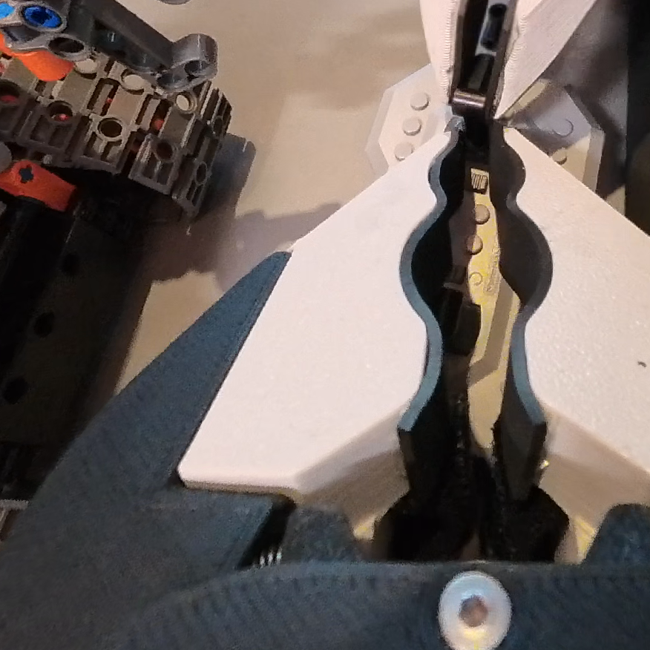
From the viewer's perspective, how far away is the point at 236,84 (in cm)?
22.1

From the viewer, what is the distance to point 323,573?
5.9cm

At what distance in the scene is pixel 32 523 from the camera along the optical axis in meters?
0.074

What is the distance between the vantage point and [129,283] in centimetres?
21.3
